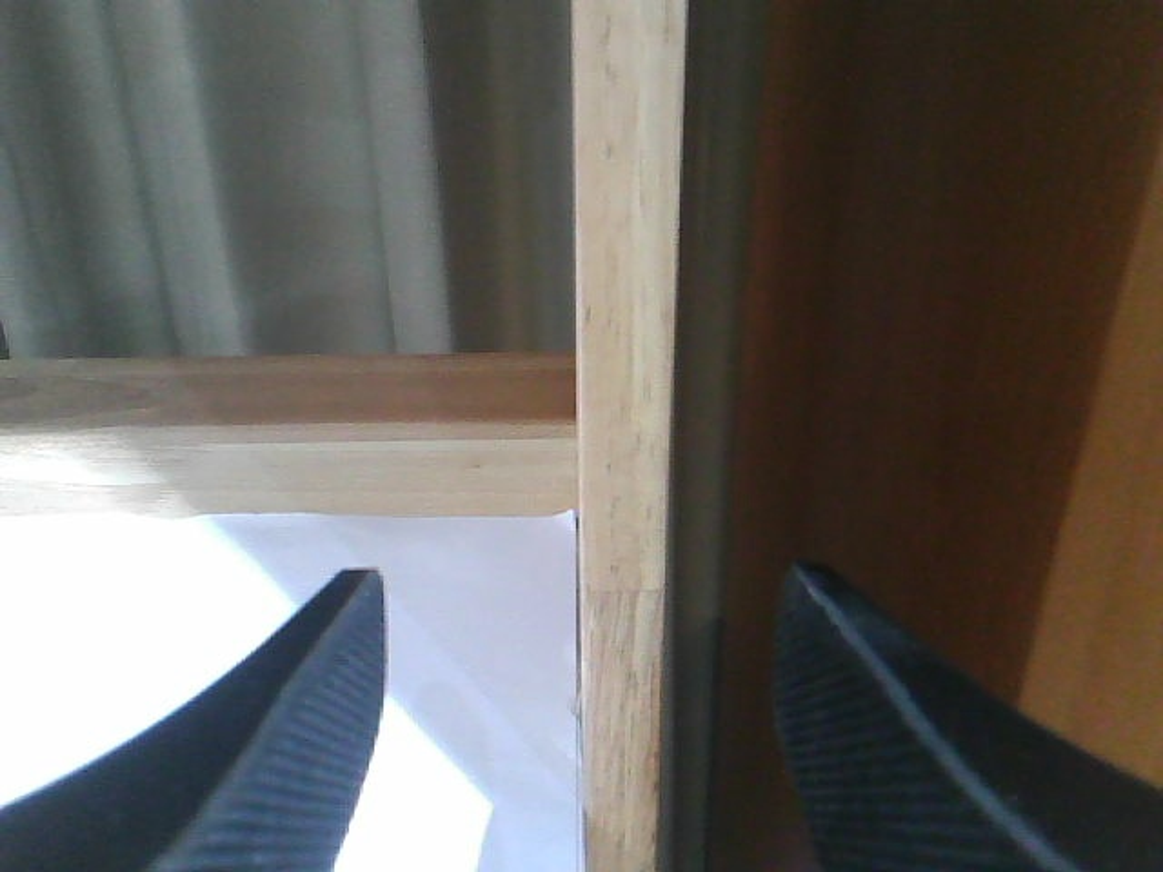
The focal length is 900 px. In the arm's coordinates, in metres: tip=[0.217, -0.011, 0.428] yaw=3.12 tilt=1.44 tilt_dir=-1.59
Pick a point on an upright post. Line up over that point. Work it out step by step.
Upright post: pixel (627, 456)
Going straight down, the gripper lands: below the picture
Error right in the picture ≈ 0.007 m
Error up in the picture ≈ 0.017 m
Picture right, in the arm's axes = (cos(yaw), sin(yaw)) = (cos(3.12), sin(3.12)) = (-1.000, 0.022)
Picture up, in the arm's axes = (-sin(yaw), cos(yaw)) = (-0.022, -1.000)
Move = error right × picture right + error up × picture up = 0.007 × (-1.000, 0.022) + 0.017 × (-0.022, -1.000) = (-0.007, -0.017) m
New position = tip + move = (0.217, -0.011) + (-0.007, -0.017) = (0.210, -0.028) m
Length of the move = √((-0.007)² + (-0.017)²) = 0.018 m
Lined up before the move (within 0.02 m)? 0.018 < 0.02, so yes
